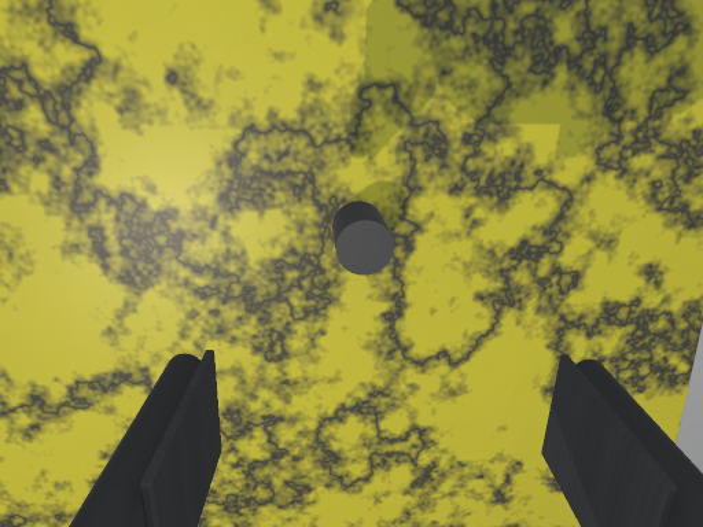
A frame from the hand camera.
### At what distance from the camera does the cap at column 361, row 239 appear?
18.1 centimeters from the camera.

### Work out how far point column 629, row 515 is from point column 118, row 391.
They're about 21.5 centimeters apart.

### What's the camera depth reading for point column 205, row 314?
Roughly 21.7 centimeters from the viewpoint.

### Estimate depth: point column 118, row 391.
I'd say 22.7 centimeters.

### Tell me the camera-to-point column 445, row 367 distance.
Around 23.7 centimeters.

